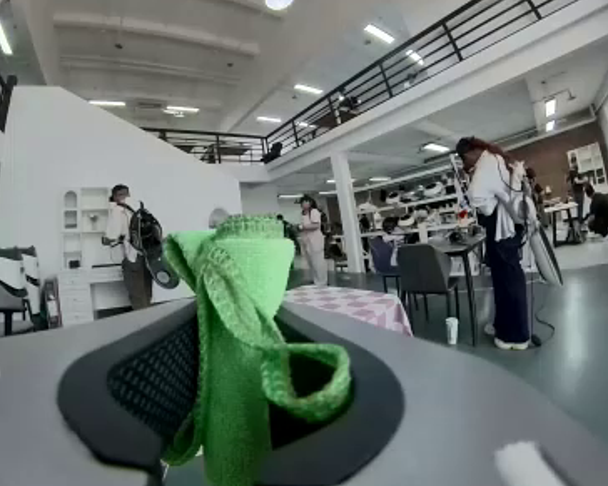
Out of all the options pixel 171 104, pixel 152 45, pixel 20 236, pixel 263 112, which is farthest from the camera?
pixel 263 112

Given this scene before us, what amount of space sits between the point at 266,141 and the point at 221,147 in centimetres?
139.4

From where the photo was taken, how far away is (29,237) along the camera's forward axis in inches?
83.72

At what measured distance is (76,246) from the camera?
8.464 ft

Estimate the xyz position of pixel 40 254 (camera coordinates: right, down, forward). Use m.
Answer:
(-3.350, 0.383, 2.237)

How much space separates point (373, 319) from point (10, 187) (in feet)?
14.168

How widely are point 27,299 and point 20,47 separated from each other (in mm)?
5029

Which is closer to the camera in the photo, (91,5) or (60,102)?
(60,102)

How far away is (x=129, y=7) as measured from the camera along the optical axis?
3021 millimetres

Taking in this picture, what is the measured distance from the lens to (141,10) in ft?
10.620

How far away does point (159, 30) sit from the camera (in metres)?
3.820

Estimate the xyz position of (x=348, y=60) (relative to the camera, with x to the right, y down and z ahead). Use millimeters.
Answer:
(1486, -4898, 5945)

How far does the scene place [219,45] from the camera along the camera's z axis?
4.900m

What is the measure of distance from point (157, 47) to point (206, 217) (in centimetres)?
491.8

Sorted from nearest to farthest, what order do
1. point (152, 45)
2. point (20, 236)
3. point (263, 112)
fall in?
1. point (20, 236)
2. point (152, 45)
3. point (263, 112)

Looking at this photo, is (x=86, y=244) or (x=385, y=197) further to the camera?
(x=385, y=197)

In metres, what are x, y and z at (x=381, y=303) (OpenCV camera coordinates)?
(0.323, 0.252, 1.090)

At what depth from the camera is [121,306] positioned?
3.191 meters

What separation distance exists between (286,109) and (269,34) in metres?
2.997

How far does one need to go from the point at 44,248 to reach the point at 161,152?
2289 mm

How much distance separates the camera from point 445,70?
2862 millimetres

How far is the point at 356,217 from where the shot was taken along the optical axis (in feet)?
15.945
